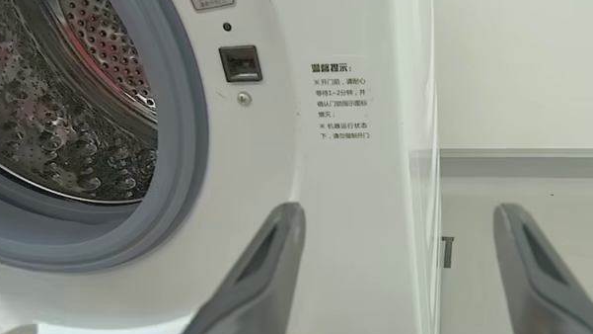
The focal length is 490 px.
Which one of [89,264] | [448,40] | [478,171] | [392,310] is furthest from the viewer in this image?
[478,171]

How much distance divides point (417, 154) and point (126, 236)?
221mm

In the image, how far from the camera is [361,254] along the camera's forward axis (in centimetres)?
31.5

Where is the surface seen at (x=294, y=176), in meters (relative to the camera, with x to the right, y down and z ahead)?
(-0.001, 0.005, 0.301)

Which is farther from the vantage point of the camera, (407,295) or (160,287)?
(160,287)

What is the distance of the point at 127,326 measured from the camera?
0.433 meters

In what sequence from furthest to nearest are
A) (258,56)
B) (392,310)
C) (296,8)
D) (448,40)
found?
(448,40)
(392,310)
(258,56)
(296,8)

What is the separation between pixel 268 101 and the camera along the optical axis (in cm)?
29.6

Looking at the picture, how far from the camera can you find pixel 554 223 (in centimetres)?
80.6

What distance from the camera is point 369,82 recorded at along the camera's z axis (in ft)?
0.847

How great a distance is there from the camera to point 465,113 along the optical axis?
2.900 ft

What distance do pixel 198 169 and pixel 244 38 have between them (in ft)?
0.314

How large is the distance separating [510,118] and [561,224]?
0.219 meters

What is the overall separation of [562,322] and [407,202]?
219 millimetres

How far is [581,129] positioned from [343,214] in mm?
733

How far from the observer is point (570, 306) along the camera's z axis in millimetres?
73

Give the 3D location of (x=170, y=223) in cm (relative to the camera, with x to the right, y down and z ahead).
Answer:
(-8.9, 4.1, 36.2)

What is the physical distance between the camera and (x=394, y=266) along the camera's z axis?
314mm

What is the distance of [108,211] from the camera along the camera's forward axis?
443 millimetres

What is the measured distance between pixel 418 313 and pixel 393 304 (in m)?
0.021

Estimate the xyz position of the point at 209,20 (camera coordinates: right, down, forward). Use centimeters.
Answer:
(-4.6, -8.0, 28.4)
